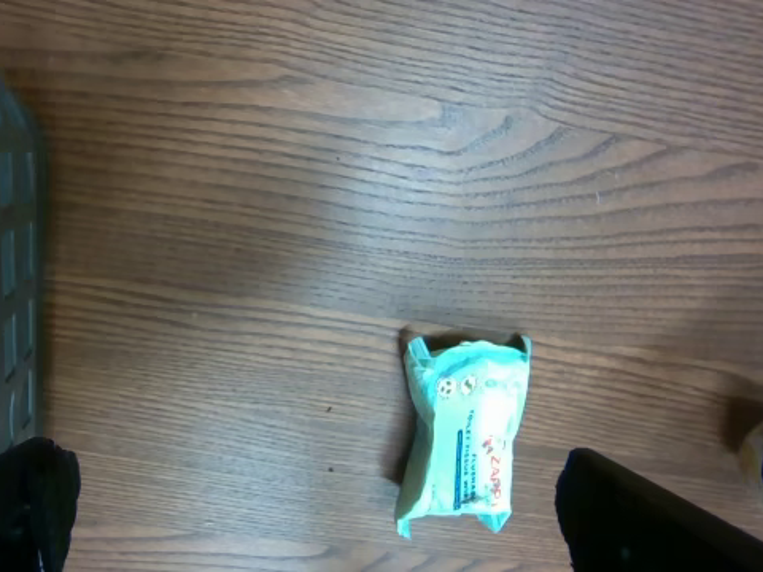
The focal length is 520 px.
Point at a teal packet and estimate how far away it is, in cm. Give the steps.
Pixel: (466, 378)
Edges: (459, 513), (468, 342)
Span in pixels = √((468 - 459)² + (513 - 342)²) = 171 px
Real span ≈ 10.1 cm
Distance from the camera = focal length · real span / span in pixels = 520 · 10.1 / 171 = 30.7 cm
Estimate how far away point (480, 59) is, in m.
0.266
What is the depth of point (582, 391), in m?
0.319
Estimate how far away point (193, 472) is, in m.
0.322
